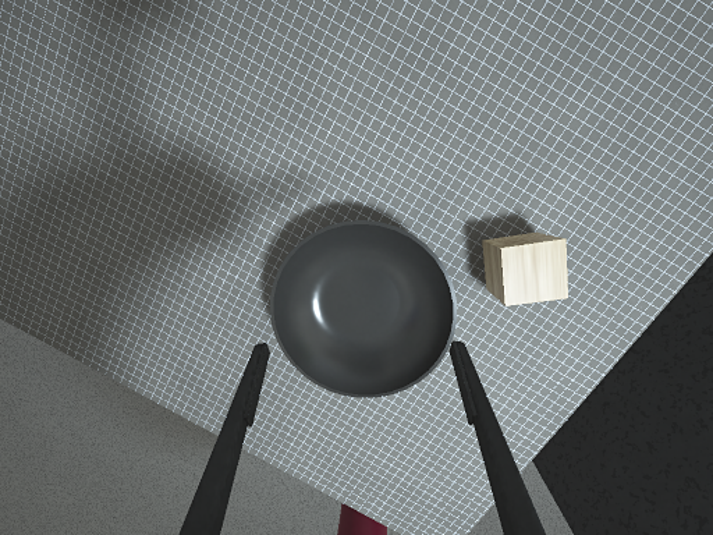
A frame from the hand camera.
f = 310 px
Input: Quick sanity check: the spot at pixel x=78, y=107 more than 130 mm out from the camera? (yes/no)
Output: Yes
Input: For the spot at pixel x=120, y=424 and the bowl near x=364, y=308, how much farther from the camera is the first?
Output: 1026 mm
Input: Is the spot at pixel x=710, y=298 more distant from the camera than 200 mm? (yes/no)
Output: Yes
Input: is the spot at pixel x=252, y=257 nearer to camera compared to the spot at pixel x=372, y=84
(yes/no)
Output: No
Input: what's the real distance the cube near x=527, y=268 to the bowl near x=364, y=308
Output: 137 mm
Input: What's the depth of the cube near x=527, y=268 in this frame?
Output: 226 mm
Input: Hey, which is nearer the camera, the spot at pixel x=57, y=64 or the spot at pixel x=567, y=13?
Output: The spot at pixel x=567, y=13
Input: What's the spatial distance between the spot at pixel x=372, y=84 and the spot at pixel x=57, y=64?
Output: 272 mm
